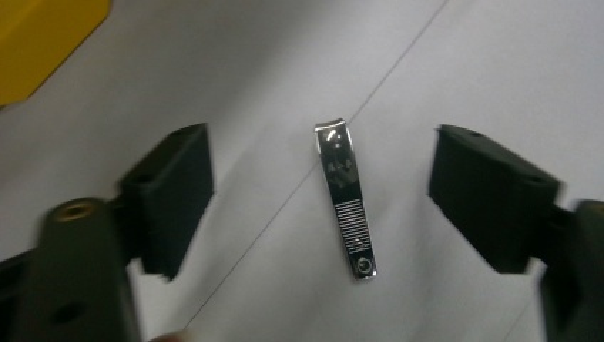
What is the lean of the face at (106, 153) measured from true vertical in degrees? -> 90 deg
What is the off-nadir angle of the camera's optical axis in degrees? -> 8 deg
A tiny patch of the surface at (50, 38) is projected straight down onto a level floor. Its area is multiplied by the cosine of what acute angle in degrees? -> 90 deg
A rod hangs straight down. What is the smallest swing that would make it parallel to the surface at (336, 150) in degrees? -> 80 deg
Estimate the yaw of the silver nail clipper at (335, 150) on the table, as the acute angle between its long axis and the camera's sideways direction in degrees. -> 78 deg
